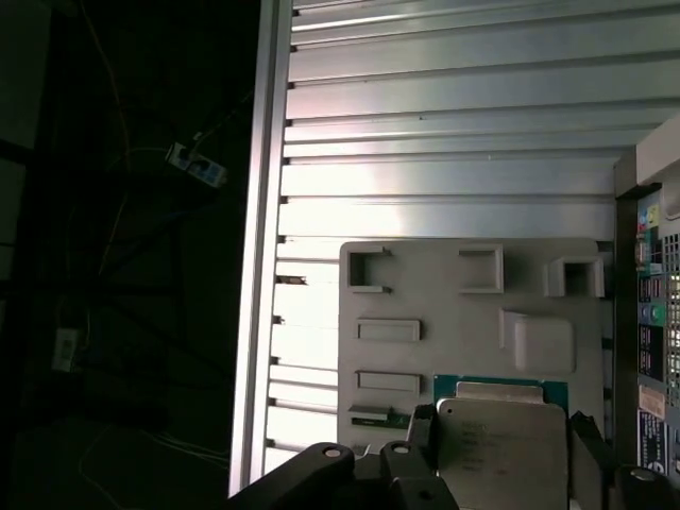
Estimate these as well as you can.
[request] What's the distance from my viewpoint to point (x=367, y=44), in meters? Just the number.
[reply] 0.394
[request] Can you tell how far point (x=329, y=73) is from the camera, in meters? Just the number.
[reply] 0.401
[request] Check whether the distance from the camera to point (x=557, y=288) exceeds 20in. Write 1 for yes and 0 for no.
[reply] 0
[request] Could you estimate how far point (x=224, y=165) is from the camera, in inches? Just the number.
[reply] 52.6
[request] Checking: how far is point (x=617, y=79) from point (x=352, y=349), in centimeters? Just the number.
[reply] 31.2
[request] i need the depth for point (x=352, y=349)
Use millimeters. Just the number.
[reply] 364
